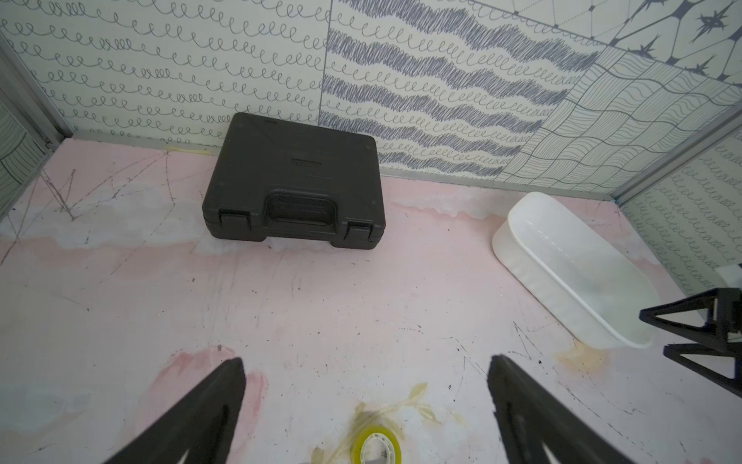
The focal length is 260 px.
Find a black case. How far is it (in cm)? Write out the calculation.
Pixel: (295, 184)
Endpoints: (212, 174), (380, 187)
Apparent size = sqrt((380 - 212)**2 + (187 - 174)**2) = 169 px
True size ~ 22.4 cm
Distance from the camera = focal length * true size / apparent size = 260 * 22.4 / 169 = 34.5 cm
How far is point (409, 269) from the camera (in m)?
0.400
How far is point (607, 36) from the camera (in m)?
0.383
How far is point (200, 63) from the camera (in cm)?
36.1
